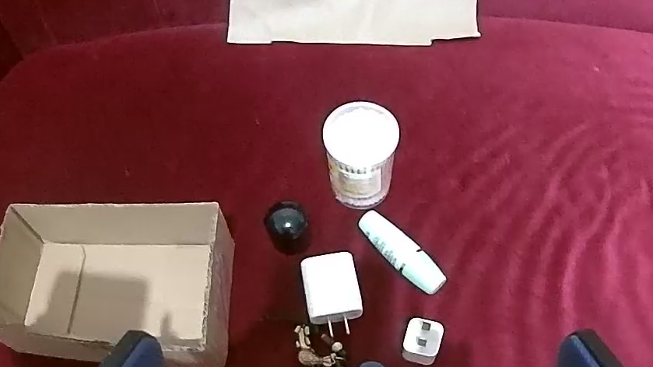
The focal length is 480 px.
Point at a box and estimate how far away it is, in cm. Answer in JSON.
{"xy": [76, 275], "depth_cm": 38.1}
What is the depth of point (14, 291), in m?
0.341
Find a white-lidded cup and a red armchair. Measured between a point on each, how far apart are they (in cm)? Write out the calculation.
White-lidded cup: at (362, 131), depth ≈ 38.0 cm
Red armchair: at (582, 173), depth ≈ 45.4 cm
Difference across the image ≈ 22.6 cm
Depth difference = 45.4 - 38.0 = 7.4 cm
Straight-line distance = √(difference across the image² + depth difference²) = √(22.6² + 7.4²) = 23.8 cm
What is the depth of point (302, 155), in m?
0.461
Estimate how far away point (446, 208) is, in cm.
43.2
